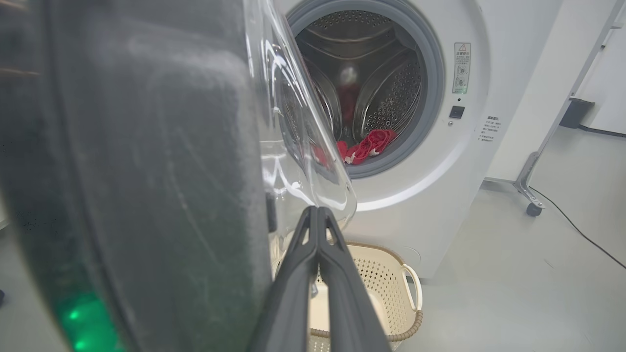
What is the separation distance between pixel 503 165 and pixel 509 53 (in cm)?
88.4

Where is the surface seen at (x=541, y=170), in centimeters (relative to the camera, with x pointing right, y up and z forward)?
(130.8, 7.3, 132.6)

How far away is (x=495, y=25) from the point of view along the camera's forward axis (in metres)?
0.34

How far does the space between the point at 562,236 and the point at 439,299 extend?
663mm

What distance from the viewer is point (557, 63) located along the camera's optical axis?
0.83 meters

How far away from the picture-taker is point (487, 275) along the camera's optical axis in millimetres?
667

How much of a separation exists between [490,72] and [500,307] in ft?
1.87

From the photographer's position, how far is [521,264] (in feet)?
2.33

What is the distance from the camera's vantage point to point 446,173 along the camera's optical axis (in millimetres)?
461

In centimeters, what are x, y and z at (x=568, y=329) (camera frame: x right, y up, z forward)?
(61.8, -35.7, 53.6)

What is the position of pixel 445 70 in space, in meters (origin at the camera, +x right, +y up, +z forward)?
(0.219, 0.189, 0.394)

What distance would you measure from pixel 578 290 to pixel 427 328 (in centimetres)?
51.3

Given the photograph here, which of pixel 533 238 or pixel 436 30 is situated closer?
pixel 436 30

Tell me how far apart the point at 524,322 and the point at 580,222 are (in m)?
0.72

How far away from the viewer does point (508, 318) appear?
560 mm

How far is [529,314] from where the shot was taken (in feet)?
1.87

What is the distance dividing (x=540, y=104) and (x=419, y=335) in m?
1.00

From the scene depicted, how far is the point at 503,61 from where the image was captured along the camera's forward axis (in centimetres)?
36.1

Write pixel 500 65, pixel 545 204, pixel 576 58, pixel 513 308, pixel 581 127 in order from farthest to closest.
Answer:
pixel 581 127, pixel 545 204, pixel 576 58, pixel 513 308, pixel 500 65

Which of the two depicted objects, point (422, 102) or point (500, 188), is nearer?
point (422, 102)

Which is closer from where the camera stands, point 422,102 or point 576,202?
point 422,102

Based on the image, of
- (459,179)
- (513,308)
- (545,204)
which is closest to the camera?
(459,179)

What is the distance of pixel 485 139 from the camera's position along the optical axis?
420 millimetres
